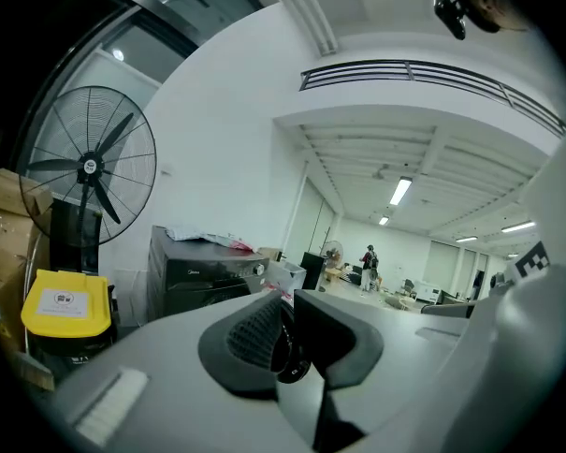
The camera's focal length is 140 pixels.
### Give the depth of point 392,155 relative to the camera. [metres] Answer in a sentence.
The camera is 1.66 metres from point 392,155.

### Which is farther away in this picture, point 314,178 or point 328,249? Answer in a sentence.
Point 328,249 is further.

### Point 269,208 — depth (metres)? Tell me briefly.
About 1.91 metres.

